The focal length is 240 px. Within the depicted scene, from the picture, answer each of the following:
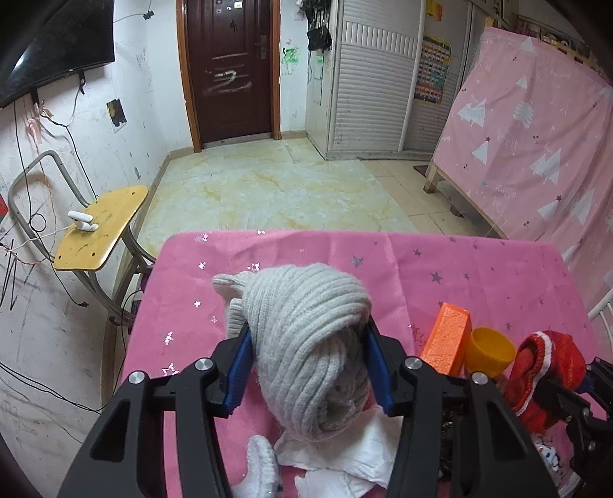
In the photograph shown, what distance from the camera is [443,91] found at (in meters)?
1.52

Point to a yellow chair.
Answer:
(100, 230)

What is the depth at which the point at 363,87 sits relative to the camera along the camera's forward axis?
1.42m

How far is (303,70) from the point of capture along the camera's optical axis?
167.2 cm

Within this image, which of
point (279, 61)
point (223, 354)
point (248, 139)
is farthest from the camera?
point (248, 139)

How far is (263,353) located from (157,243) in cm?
147.2

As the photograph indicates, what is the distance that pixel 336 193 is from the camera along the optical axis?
157.2 centimetres

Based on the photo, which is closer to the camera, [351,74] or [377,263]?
[377,263]

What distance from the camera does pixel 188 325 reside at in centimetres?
15.5

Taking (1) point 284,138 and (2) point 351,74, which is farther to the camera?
(1) point 284,138

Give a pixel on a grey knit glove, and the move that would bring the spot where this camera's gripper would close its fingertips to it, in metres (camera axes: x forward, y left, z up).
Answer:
(307,345), offset (-0.052, 0.000, 0.005)

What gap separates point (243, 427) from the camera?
11.4cm

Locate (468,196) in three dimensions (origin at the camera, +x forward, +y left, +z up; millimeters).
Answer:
(1251, -1057, 428)

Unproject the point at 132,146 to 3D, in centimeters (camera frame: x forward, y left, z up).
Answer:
(116.6, 124.0, 80.9)

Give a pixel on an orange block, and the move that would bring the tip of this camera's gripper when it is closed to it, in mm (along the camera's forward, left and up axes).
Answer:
(446, 337), offset (4, -95, -18)

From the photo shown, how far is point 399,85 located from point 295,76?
3.146 ft

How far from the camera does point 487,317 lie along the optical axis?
16.7cm

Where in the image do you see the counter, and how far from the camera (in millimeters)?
(479, 268), 203 millimeters

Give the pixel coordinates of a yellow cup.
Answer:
[490,351]

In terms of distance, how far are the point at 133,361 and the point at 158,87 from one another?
7.869 ft

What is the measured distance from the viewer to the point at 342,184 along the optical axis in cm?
164.9

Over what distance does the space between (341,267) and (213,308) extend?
0.11m
